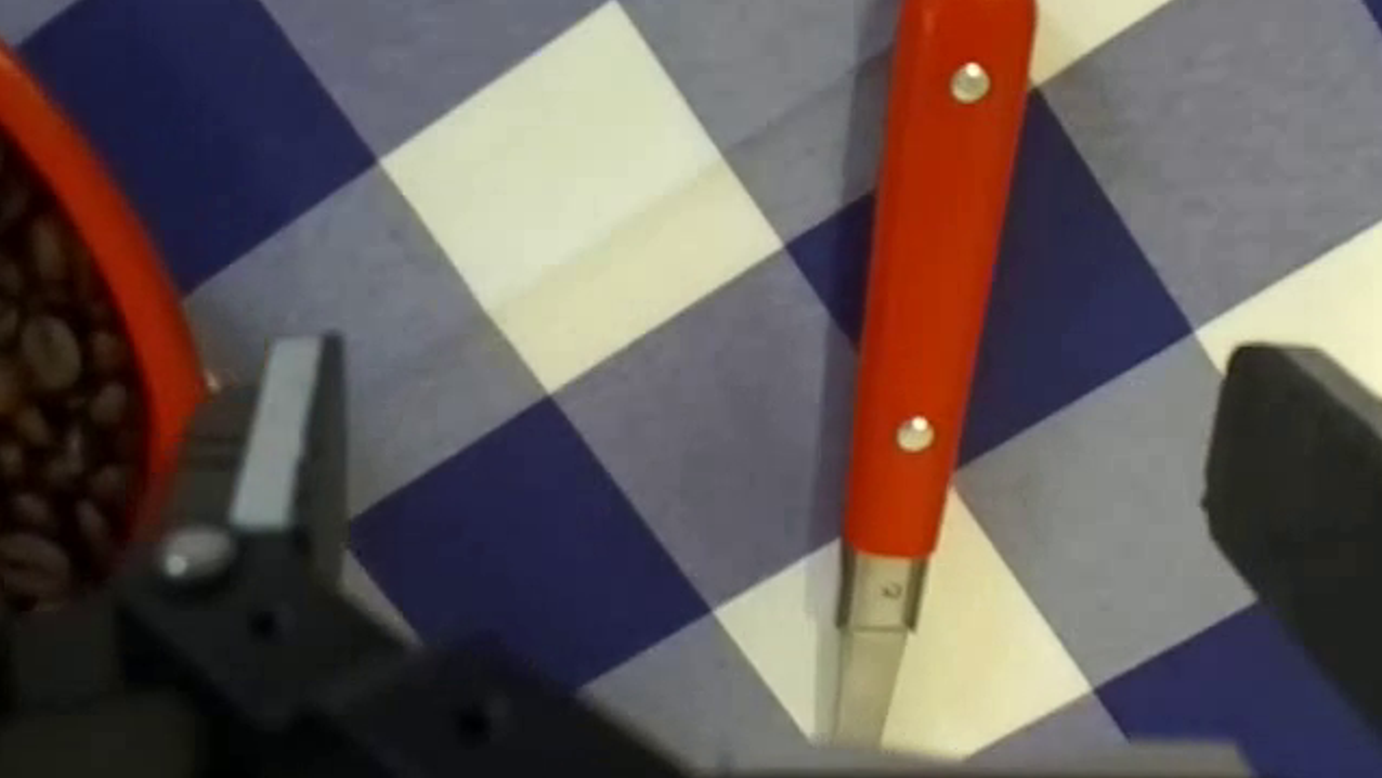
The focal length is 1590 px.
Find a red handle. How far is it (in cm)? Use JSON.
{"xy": [967, 14], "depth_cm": 21.0}
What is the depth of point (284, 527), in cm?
11.9
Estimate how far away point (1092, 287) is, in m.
0.23
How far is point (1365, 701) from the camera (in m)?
0.14
